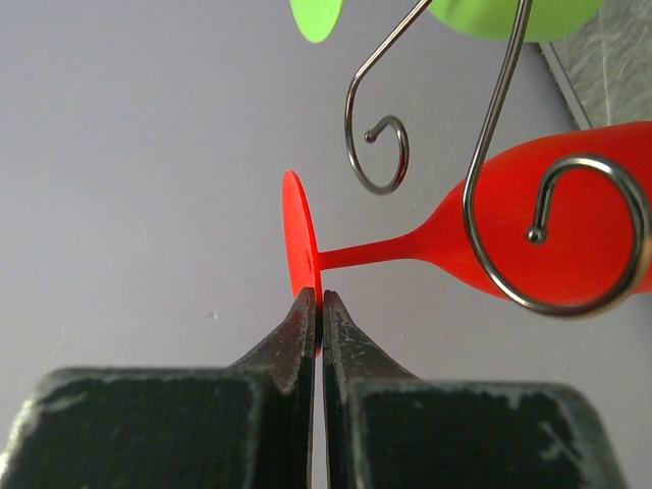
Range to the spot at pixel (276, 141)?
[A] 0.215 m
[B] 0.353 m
B
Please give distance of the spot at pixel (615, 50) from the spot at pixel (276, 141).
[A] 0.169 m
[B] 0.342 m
B
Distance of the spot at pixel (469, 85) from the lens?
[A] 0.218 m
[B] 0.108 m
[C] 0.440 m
C
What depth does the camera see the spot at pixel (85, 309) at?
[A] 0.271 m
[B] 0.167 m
A
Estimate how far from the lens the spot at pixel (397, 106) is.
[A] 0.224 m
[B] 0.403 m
B
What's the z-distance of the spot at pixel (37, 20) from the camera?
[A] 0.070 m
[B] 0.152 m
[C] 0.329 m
C
